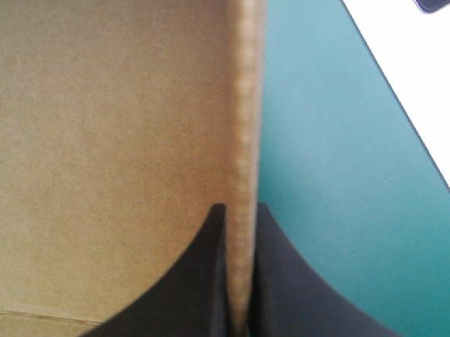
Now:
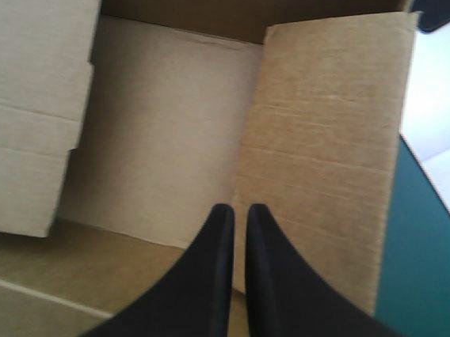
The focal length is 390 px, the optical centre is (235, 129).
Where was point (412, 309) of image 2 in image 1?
[436, 324]
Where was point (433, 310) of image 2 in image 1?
out of view
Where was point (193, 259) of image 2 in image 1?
on the gripper
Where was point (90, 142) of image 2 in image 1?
hidden
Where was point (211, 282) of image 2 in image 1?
on the gripper
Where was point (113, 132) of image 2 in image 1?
hidden
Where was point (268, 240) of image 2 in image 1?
on the gripper
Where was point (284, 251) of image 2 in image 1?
on the gripper
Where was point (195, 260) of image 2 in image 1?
on the gripper
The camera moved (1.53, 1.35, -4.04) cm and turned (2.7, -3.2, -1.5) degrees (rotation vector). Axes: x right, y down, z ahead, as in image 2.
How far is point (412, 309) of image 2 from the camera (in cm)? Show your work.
Match in image 1: (436, 324)
Lens distortion: small
Without the rotation = (436, 324) rotated by (-2.7, 3.2, 1.5) degrees = (464, 360)
Disparity in x = 464 - 412 = 52 px
Pixels from centre = 464 - 235 = 229 px
Depth = (focal length × move right - pixels from centre × move ahead) / disparity = (390 × 1.53 - 229 × (-4.04)) / 52 = (596.7 - (-925.16)) / 52 = 1521.86 / 52 = 29.3 cm
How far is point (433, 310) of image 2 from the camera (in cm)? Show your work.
Match in image 1: out of view, so can't triangulate
Depth by eye ≈ 28.8 cm
